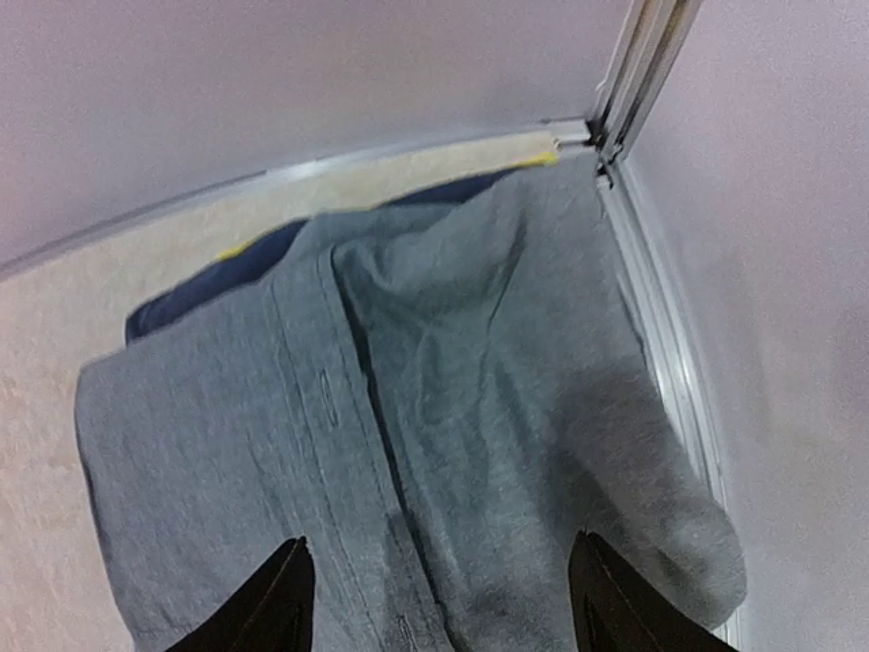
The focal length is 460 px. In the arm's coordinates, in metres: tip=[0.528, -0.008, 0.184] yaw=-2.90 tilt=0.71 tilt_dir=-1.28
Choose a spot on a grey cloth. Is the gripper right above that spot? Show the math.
Grey cloth: pixel (427, 400)
Where the gripper would land: (449, 523)
Error right in the picture ≈ -0.007 m
Error up in the picture ≈ 0.045 m
Picture right, in the arm's axes = (cos(yaw), sin(yaw)) = (cos(-2.90), sin(-2.90)) = (-0.971, -0.239)
Picture up, in the arm's axes = (-sin(yaw), cos(yaw)) = (0.239, -0.971)
Move = error right × picture right + error up × picture up = -0.007 × (-0.971, -0.239) + 0.045 × (0.239, -0.971) = (0.018, -0.042) m
Target = tip + move = (0.528, -0.008) + (0.018, -0.042) = (0.546, -0.050) m
Distance to move = √(0.018² + (-0.042)²) = 0.046 m
Lined up (within 0.02 m)? 0.046 ≥ 0.02, so no
